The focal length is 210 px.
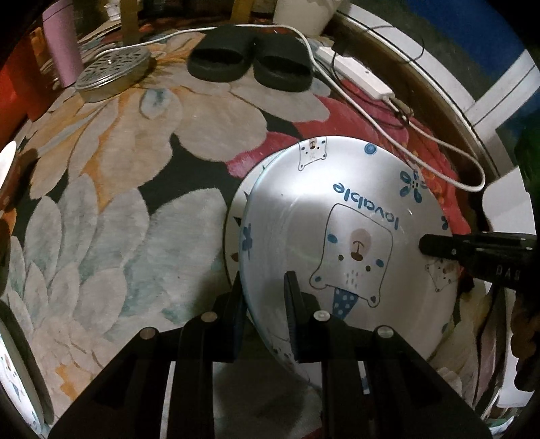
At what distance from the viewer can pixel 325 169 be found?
156mm

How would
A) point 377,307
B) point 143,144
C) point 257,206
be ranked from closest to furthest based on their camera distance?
1. point 257,206
2. point 377,307
3. point 143,144

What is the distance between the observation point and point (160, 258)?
155 mm

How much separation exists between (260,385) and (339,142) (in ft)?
0.684

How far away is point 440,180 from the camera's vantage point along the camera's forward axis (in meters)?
0.303

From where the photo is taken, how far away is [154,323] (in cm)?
13.6

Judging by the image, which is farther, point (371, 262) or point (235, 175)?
point (235, 175)

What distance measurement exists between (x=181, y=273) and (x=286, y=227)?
0.092m

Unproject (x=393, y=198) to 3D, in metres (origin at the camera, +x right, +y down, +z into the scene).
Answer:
(0.113, -0.024, 0.165)

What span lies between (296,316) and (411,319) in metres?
0.122

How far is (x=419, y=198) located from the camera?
0.154 metres

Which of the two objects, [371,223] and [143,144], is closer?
[371,223]

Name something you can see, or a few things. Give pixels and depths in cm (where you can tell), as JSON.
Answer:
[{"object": "floral carpet", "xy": [101, 236], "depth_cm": 14.5}, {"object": "pink cup", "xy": [64, 47]}, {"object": "white power strip", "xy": [354, 74], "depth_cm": 31.5}, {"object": "perforated metal lid", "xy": [111, 71]}, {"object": "white bear-print bowl", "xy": [338, 209], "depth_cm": 15.8}]

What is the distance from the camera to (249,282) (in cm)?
10.1

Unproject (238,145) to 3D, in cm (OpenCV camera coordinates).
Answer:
(-3.3, -8.6, 20.9)

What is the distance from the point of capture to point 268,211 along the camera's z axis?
12.7 cm

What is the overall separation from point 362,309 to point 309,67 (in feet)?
1.113

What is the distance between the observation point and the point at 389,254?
0.155m
